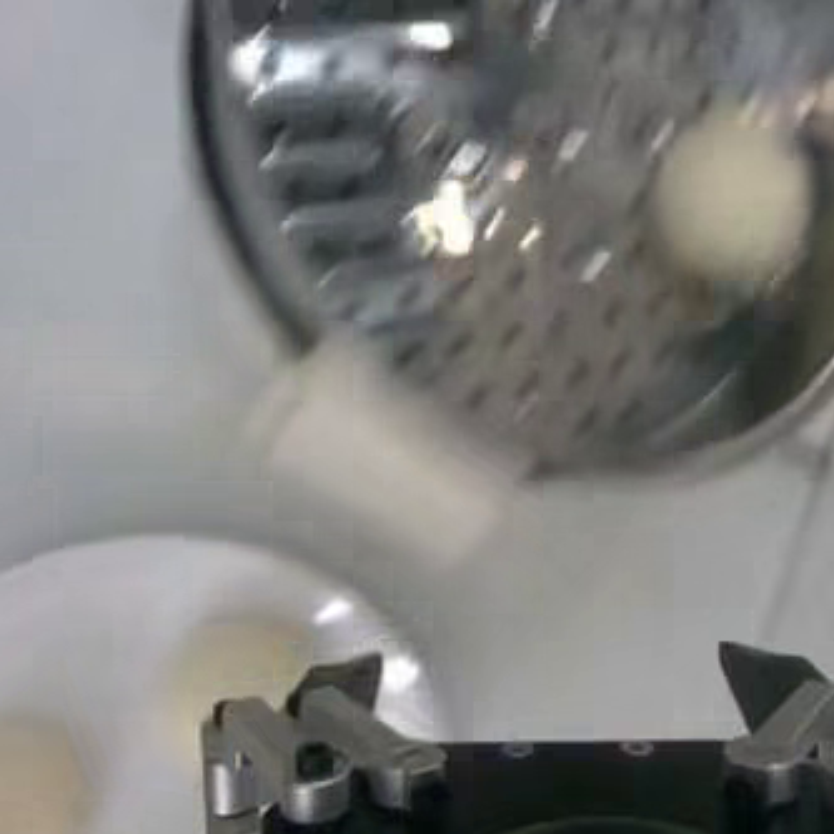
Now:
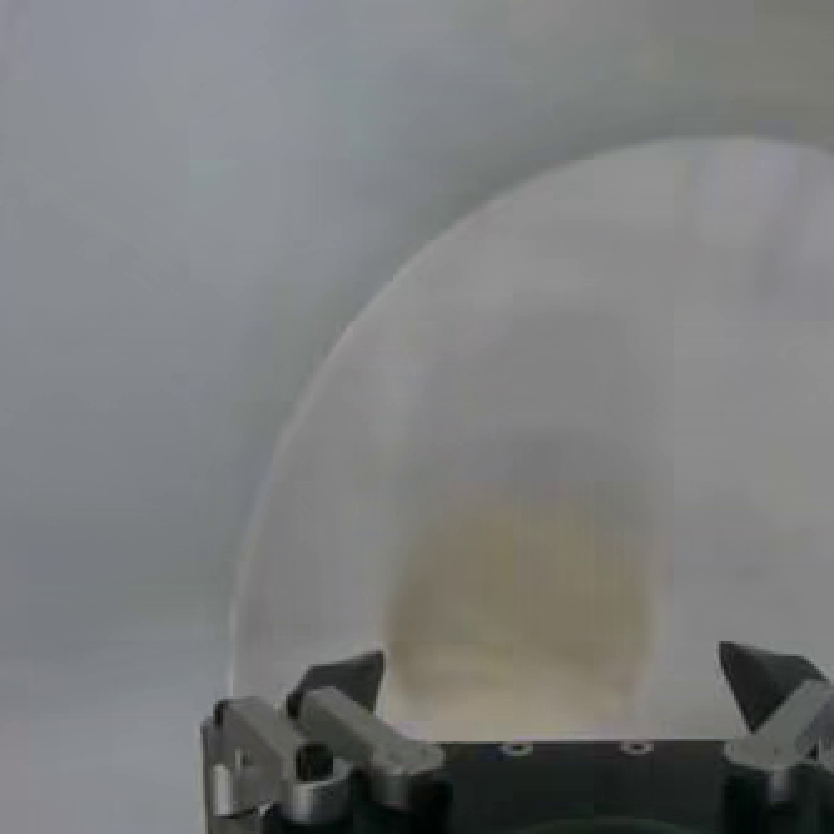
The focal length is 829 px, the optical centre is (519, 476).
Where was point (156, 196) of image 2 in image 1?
out of view
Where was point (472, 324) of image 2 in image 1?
[24, 612]
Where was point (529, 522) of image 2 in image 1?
[32, 735]
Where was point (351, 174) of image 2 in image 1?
out of view
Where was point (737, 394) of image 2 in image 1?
[204, 683]
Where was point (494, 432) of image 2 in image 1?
[25, 675]
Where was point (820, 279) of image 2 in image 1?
[274, 628]
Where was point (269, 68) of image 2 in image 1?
out of view
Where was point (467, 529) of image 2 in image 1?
out of view
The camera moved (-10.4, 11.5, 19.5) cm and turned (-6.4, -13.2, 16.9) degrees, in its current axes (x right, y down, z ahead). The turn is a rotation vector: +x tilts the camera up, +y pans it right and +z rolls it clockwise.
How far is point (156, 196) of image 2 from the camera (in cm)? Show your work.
Same point in image 1: out of view, so can't triangulate
Depth: about 24.0 cm
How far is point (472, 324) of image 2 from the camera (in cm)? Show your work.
Same point in image 1: (24, 612)
Lens distortion: small
Corrected for the turn = (24, 612) rotated by (6.4, 13.2, -16.9) degrees = (299, 607)
Parallax in y = 607 - 324 = 283 px
Pixels from centre = 607 - 476 = 131 px
Depth = (focal length * move down - pixels from centre * move ahead) / parallax = (829 * 11.5 - 131 * 19.5) / 283 = (9533.5 - 2554.5) / 283 = 6979 / 283 = 24.7 cm
